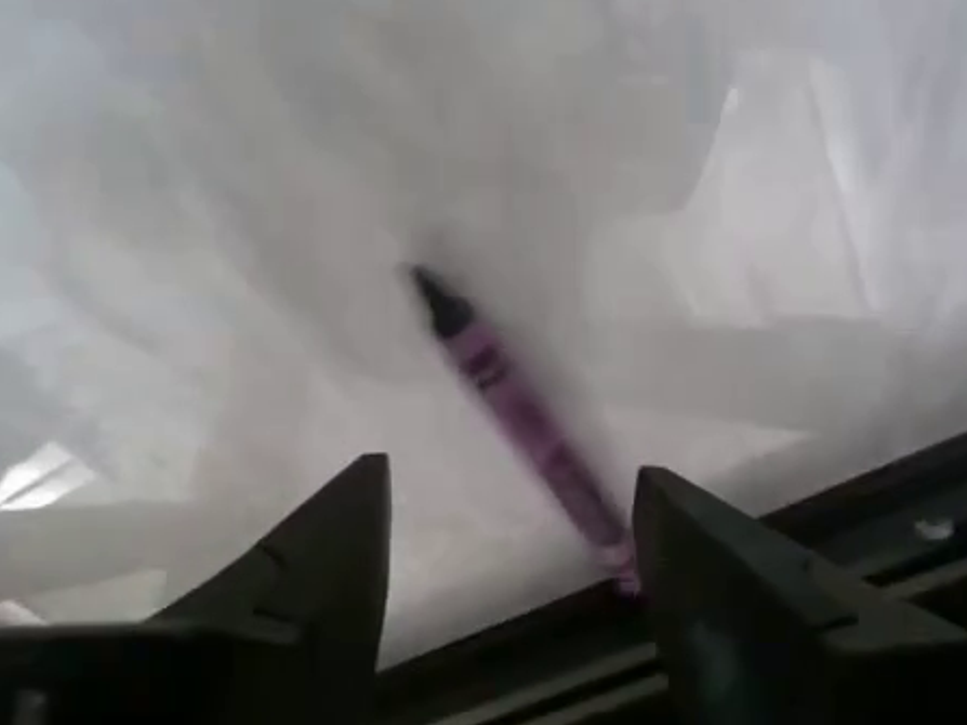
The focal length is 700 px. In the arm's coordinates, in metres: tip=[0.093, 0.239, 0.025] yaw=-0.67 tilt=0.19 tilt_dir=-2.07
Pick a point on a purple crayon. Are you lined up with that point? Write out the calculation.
Purple crayon: pixel (470, 340)
Going straight down, the gripper lands at: (504, 442)
Error right in the image ≈ -0.006 m
Error up in the image ≈ 0.021 m
Image right, in the arm's axes = (cos(yaw), sin(yaw)) = (cos(-0.67), sin(-0.67)) = (0.784, -0.621)
Image up, in the arm's axes = (-sin(yaw), cos(yaw)) = (0.621, 0.784)
Move = error right × image right + error up × image up = -0.006 × (0.784, -0.621) + 0.021 × (0.621, 0.784) = (0.008, 0.020) m
New position = tip + move = (0.093, 0.239) + (0.008, 0.020) = (0.101, 0.259) m
Distance to move = √(0.008² + 0.020²) = 0.022 m
Lined up (within 0.02 m)? 0.022 ≥ 0.02, so no
